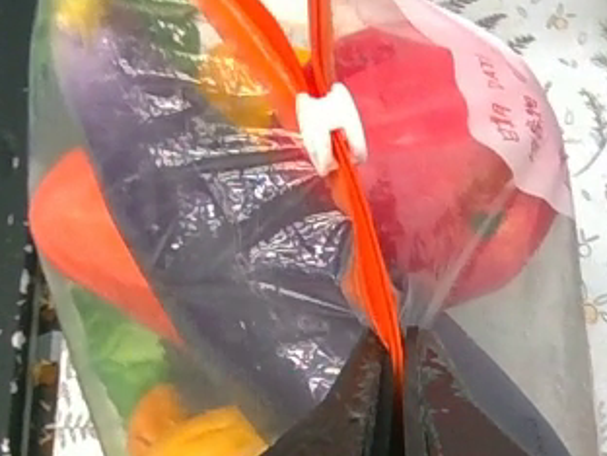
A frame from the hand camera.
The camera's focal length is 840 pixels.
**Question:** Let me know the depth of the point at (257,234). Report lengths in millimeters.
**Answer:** It's about 168 millimeters away.

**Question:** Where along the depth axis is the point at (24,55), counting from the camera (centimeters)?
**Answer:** The depth is 42.5 centimeters.

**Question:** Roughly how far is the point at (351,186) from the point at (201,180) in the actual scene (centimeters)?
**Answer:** About 3.6 centimeters, straight-line.

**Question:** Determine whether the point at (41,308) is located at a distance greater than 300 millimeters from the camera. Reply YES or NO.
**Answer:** YES.

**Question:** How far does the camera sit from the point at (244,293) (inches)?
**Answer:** Maybe 6.5 inches.

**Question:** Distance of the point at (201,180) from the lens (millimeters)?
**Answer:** Roughly 179 millimeters from the viewpoint.

